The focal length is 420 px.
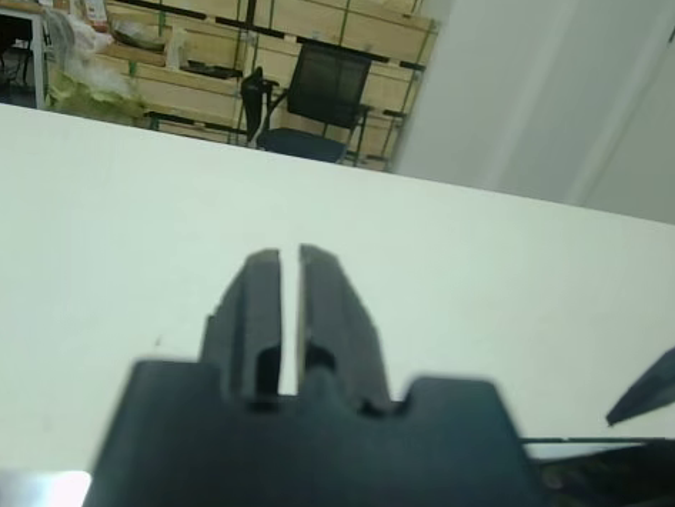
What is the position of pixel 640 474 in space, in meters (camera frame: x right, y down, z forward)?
(0.134, 0.099, 0.194)

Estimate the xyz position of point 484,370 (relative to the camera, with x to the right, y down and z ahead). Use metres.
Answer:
(0.094, 0.076, 0.279)

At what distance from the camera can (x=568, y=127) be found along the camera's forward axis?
9.184 ft

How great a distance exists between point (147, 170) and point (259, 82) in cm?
201.7

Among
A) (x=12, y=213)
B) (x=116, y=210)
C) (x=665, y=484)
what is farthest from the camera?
(x=116, y=210)

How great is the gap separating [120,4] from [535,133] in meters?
2.610

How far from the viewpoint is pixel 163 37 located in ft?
8.205

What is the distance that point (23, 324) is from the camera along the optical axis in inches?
8.01

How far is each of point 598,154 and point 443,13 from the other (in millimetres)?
1302

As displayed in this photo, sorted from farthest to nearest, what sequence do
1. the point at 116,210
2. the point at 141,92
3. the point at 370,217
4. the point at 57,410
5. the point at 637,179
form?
the point at 637,179 → the point at 141,92 → the point at 370,217 → the point at 116,210 → the point at 57,410

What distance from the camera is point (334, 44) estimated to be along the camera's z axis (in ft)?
8.583

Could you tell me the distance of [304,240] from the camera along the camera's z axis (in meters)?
0.396

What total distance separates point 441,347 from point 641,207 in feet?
9.526

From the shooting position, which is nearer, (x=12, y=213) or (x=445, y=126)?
(x=12, y=213)

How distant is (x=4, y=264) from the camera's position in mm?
245

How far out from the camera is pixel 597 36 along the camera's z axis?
2.612 metres

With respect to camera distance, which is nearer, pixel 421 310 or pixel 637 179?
pixel 421 310

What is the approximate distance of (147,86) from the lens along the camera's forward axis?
7.740 ft

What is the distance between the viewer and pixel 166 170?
1.569 feet

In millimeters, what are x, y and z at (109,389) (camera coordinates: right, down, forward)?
(-108, 64, 183)

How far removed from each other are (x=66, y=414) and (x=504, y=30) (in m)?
2.907

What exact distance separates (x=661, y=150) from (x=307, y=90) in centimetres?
200.9
